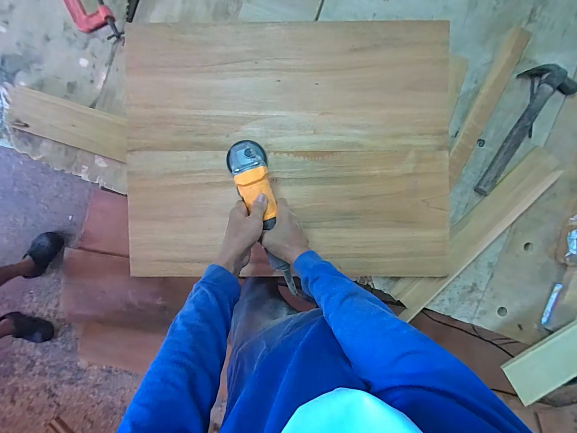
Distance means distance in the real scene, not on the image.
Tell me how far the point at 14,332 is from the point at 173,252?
4.981ft

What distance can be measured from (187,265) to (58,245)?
1.362 m

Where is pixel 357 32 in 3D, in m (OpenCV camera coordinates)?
(0.156, -0.416, 0.604)

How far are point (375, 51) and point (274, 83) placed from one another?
0.241 m

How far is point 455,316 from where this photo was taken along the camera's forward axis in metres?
0.665

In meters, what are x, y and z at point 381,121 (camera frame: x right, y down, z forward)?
(0.207, -0.210, 0.592)

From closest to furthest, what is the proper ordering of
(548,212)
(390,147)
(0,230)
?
(390,147), (548,212), (0,230)

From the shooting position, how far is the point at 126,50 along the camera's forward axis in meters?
0.619

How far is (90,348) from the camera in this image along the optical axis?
1.501 metres

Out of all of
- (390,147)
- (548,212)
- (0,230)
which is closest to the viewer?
(390,147)

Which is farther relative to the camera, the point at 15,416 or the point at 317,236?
the point at 15,416

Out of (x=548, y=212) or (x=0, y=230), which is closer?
(x=548, y=212)

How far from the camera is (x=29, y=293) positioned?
1.517 metres

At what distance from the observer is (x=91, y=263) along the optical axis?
1391 millimetres

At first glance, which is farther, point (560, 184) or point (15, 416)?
point (15, 416)

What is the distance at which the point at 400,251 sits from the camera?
607mm

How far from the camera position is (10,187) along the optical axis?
1452 millimetres

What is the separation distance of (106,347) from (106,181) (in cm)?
133.0

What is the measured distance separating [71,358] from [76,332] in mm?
184

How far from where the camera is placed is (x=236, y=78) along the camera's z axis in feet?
1.979

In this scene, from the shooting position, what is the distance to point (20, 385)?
1.537m

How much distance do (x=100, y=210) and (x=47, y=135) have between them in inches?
36.08

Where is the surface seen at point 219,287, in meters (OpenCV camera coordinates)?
(-0.102, 0.106, 0.396)
